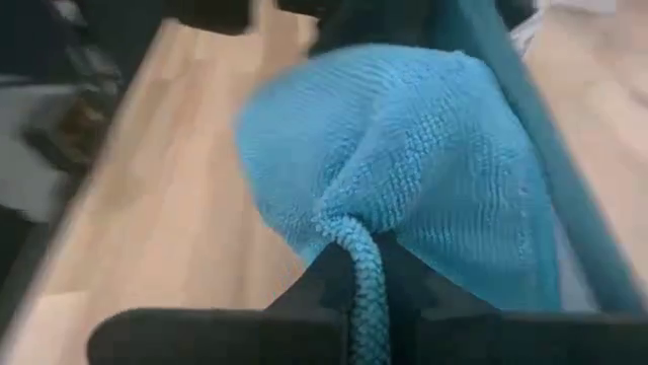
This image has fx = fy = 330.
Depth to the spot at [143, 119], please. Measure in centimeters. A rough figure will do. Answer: 32 centimeters
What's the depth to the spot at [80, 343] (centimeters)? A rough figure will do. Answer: 19 centimeters
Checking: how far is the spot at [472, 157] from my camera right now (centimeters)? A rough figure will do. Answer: 10 centimeters
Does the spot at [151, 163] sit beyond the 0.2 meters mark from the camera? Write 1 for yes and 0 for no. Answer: 1
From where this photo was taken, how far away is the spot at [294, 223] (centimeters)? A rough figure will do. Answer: 11 centimeters
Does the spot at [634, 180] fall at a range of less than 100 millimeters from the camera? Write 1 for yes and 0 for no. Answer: 0
